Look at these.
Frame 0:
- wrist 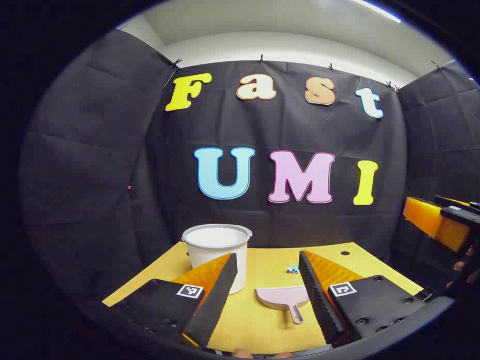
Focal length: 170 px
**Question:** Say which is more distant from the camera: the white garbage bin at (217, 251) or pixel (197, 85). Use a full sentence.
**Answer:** Of the white garbage bin at (217, 251) and pixel (197, 85), the more remote from the camera is pixel (197, 85).

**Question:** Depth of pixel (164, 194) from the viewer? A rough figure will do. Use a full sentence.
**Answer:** The camera sees pixel (164, 194) at a depth of 0.90 meters.

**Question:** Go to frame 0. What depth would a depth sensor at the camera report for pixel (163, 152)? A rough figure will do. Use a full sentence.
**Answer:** The range from the camera to pixel (163, 152) is 0.91 meters.

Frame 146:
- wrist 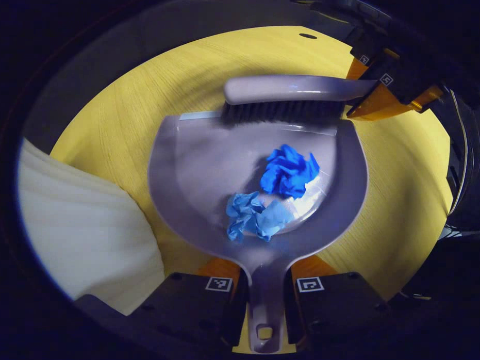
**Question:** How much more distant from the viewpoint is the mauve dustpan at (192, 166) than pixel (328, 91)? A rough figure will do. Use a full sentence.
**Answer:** In this image, the mauve dustpan at (192, 166) is behind pixel (328, 91) by roughly 0.07 meters.

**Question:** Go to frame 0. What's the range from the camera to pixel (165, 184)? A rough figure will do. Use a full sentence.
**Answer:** The depth of pixel (165, 184) is 0.90 meters.

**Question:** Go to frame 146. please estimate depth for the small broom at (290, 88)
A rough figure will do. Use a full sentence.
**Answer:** The small broom at (290, 88) sits 0.10 meters from the camera.

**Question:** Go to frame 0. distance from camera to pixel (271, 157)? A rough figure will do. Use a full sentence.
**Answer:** Relative to the camera, pixel (271, 157) sits at a depth of 0.84 meters.

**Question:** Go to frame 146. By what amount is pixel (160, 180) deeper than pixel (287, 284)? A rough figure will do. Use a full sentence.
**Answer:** Measured from the camera, pixel (160, 180) sits behind pixel (287, 284) by 0.07 meters.

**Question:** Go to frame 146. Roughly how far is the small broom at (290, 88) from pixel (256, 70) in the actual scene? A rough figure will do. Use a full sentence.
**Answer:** The estimated distance from pixel (256, 70) to the small broom at (290, 88) is 0.15 meters.

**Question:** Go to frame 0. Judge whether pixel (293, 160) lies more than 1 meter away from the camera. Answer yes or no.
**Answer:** No

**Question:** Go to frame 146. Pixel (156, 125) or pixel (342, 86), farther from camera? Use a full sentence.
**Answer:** Ranking pixel (156, 125) and pixel (342, 86) by depth, the farther comes out as pixel (156, 125).

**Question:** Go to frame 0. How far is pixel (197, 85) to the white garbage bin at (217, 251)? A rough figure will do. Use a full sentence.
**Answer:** The white garbage bin at (217, 251) lies at a distance from pixel (197, 85) of about 1.07 meters.

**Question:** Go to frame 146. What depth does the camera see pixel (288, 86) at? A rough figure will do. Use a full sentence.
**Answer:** Pixel (288, 86) is at a depth of 0.10 meters.

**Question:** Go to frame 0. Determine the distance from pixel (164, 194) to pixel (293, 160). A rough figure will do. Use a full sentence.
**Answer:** Measured point to point, pixel (164, 194) and pixel (293, 160) are 0.76 meters apart.

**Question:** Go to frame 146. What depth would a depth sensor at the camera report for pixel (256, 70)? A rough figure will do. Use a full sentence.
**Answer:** By my estimate, pixel (256, 70) is 0.20 meters from the camera.

